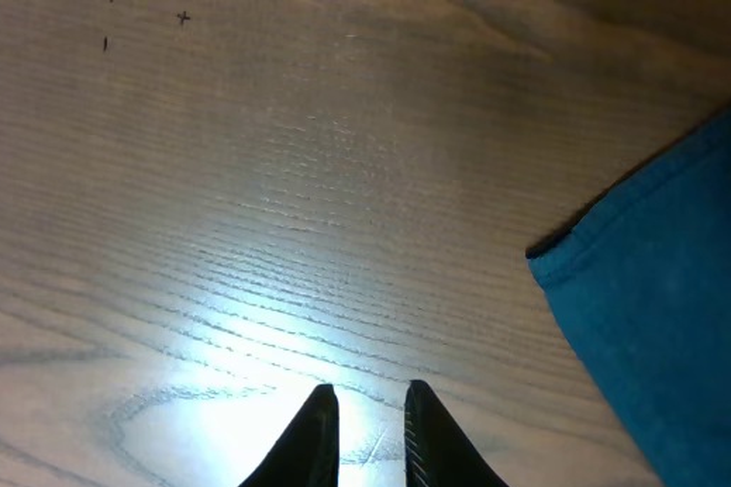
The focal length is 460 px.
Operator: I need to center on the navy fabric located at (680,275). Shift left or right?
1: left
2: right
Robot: 2: right
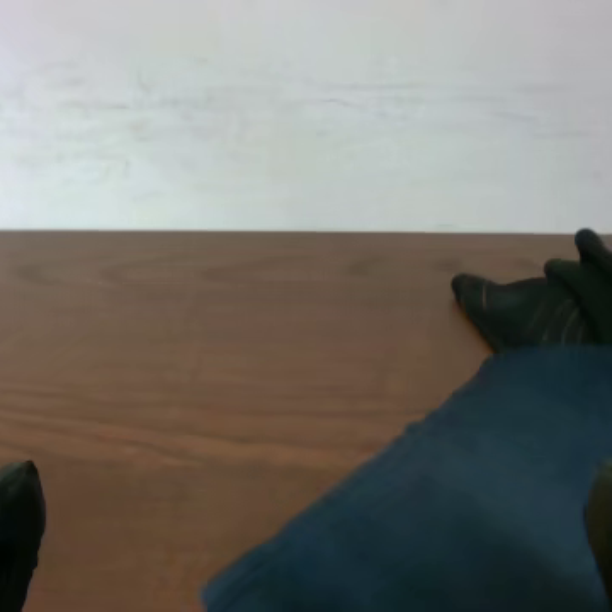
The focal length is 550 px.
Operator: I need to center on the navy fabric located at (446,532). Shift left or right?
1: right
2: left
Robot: 1: right
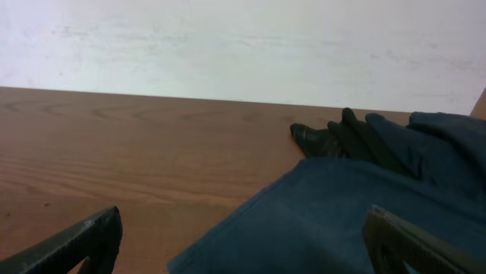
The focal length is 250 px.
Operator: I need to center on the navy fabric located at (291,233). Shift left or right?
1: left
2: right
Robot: 2: right
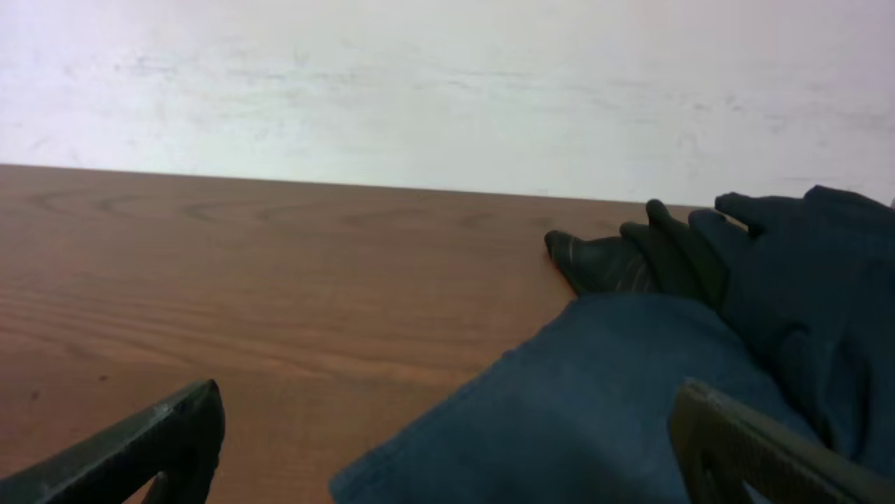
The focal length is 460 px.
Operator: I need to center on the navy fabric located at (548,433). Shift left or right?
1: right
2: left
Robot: 1: right
